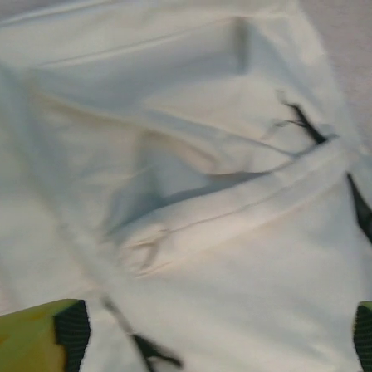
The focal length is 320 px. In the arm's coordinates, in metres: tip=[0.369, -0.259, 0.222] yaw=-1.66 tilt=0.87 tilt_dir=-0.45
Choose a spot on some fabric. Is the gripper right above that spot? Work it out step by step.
Fabric: at (223, 249)
Spot straight below the gripper: (133, 311)
Offset right in the image ≈ 0.066 m
Offset up in the image ≈ 0.049 m
Image right, in the arm's axes = (cos(yaw), sin(yaw)) = (cos(-1.66), sin(-1.66)) = (-0.089, -0.996)
Image up, in the arm's axes = (-sin(yaw), cos(yaw)) = (0.996, -0.089)
Move = offset right × image right + offset up × image up = 0.066 × (-0.089, -0.996) + 0.049 × (0.996, -0.089) = (0.043, -0.070) m
Target = tip + move = (0.369, -0.259) + (0.043, -0.070) = (0.412, -0.329) m
Length of the move = √(0.043² + (-0.070)²) = 0.082 m
Lined up (within 0.02 m)? 0.082 ≥ 0.02, so no
